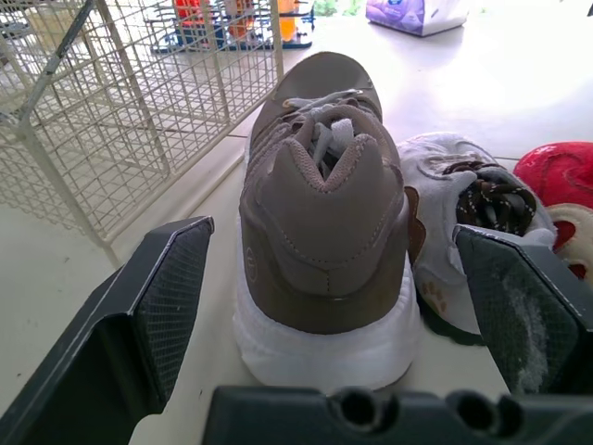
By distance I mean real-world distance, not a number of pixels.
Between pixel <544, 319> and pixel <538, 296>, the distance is 0.4cm.
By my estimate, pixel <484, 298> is 8.5cm from the camera.
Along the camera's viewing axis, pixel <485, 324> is 8.6cm out.
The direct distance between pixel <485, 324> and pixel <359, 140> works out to 5.5cm.
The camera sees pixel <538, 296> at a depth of 6.6cm.
